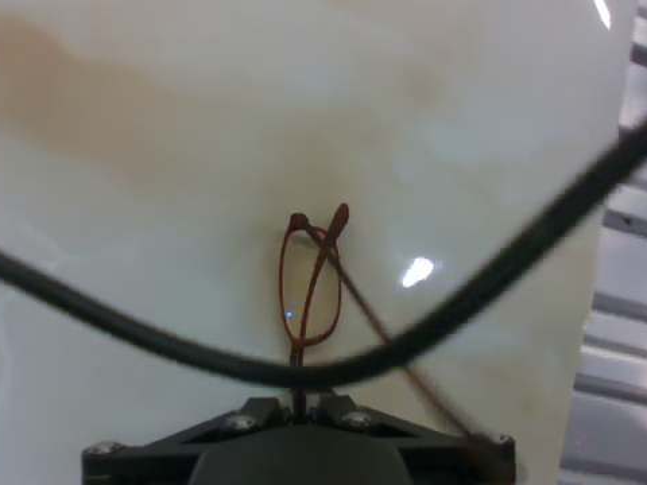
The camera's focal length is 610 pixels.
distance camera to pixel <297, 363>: 26.0 centimetres.
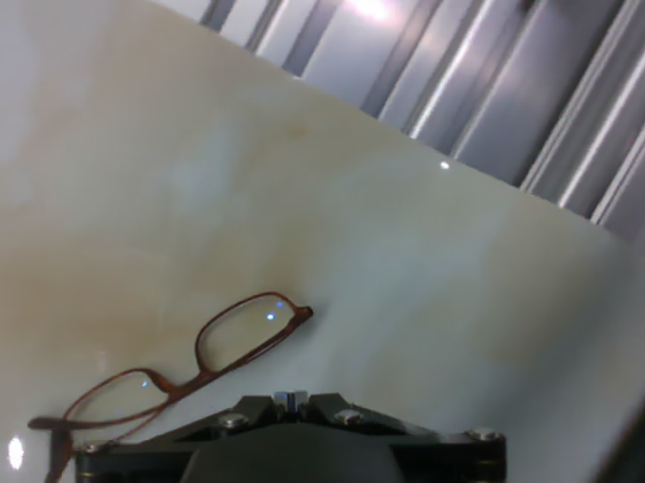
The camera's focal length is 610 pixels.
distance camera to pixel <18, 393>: 27.3 centimetres.
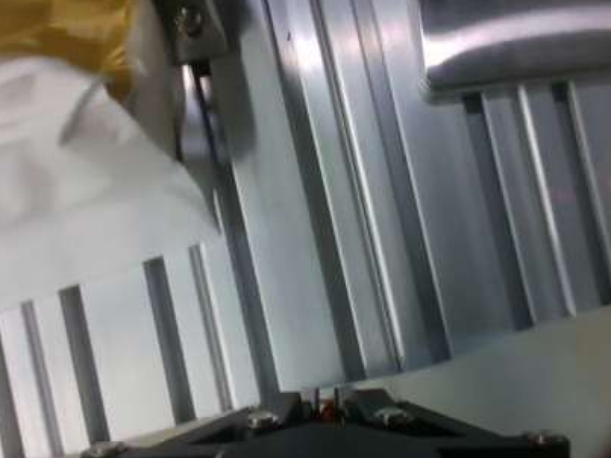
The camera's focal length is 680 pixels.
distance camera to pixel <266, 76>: 31.1 centimetres.
